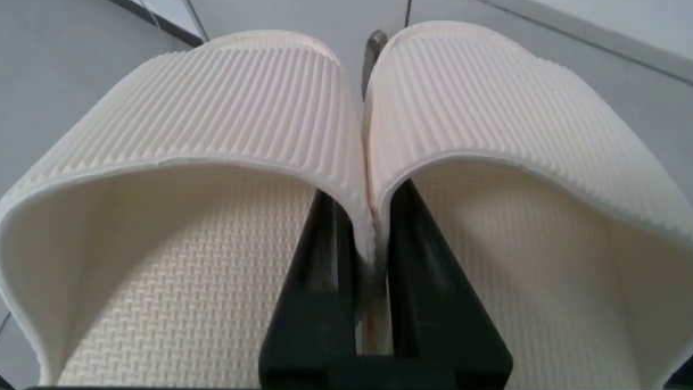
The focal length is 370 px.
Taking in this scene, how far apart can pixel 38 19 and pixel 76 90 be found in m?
0.392

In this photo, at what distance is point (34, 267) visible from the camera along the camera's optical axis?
0.338 feet

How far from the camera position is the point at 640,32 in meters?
0.204

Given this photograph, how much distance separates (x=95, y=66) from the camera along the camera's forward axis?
1262mm

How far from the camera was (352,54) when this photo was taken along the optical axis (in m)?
0.342

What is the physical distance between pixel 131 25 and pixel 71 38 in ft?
0.744

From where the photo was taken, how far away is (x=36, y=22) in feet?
4.417

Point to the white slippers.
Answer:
(355,218)

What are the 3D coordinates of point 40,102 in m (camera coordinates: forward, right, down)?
(1.231, -1.038, -0.312)

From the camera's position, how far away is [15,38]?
4.365 ft

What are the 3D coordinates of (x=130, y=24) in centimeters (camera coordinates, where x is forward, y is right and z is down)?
(130.7, -77.4, -61.0)

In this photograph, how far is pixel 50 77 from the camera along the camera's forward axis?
1261mm

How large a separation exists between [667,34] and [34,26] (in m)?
1.825

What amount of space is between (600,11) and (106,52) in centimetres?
150.2

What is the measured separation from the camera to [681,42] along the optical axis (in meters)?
0.201

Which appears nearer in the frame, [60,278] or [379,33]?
[60,278]
